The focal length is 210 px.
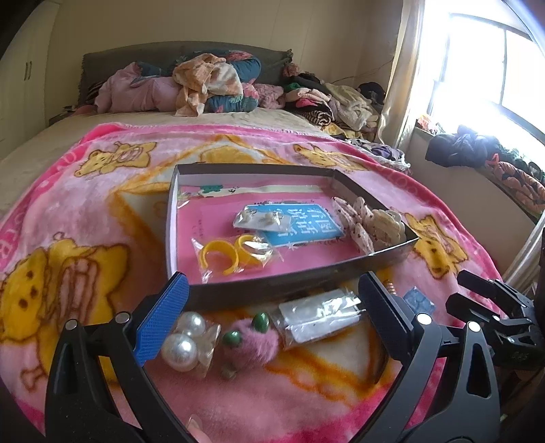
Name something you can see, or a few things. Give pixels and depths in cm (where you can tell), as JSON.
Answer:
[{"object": "bag", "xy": [232, 254], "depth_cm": 19.7}, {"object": "blue card", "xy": [419, 300], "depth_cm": 17.8}, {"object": "box", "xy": [298, 287], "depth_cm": 17.5}, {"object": "blanket", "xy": [68, 218]}, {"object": "spotted bow", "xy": [360, 222], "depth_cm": 26.4}, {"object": "earring packet", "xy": [262, 218], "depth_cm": 25.1}]

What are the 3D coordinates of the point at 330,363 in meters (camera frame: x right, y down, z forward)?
(0.048, 0.121, 0.139)

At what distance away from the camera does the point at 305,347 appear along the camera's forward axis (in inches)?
5.87

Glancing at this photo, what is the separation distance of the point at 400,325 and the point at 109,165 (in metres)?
0.51

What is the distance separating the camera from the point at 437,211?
0.41 metres

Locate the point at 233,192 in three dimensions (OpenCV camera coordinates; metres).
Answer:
(-0.061, -0.038, 0.321)

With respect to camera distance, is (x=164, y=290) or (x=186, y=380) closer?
(x=164, y=290)

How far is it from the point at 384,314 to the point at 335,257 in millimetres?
164

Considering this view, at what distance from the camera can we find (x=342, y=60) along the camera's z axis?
191.5cm

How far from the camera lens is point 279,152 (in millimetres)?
549

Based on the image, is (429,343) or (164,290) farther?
(164,290)

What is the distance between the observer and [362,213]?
272 millimetres

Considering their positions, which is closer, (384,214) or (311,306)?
(311,306)

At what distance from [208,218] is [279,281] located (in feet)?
0.45

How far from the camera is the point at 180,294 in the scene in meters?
0.10

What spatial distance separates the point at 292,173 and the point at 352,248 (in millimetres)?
182

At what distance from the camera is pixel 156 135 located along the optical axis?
491 millimetres

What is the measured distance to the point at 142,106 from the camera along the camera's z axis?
3.053 ft
